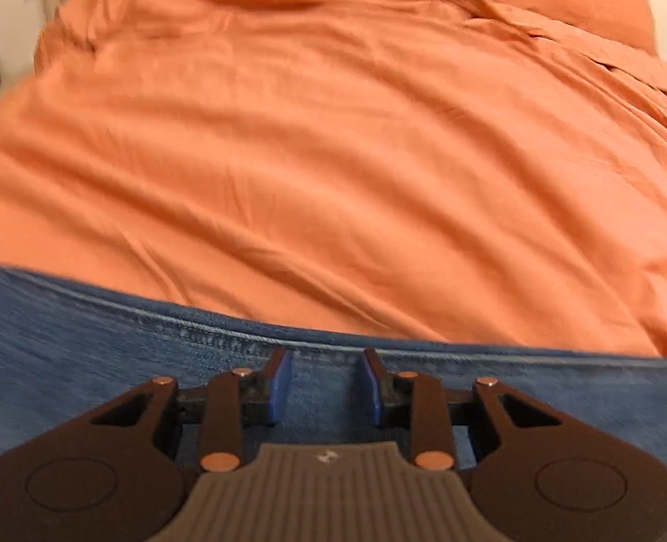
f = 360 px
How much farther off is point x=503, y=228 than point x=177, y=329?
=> 4.3cm
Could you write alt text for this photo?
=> A dark two-fingered gripper hovers over blue denim lying on wrinkled orange fabric.
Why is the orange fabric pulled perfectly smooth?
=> It isn't smooth; the orange fabric is covered in wrinkles and folds.
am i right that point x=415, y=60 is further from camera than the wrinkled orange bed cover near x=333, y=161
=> Yes
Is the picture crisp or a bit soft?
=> A bit soft and blurry
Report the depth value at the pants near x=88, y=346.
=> 16.8cm
